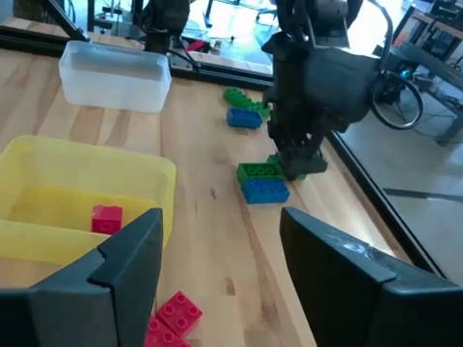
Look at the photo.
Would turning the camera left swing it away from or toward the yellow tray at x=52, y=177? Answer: toward
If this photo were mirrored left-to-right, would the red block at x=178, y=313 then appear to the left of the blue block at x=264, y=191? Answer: no
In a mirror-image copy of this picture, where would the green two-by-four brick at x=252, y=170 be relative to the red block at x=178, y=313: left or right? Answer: left
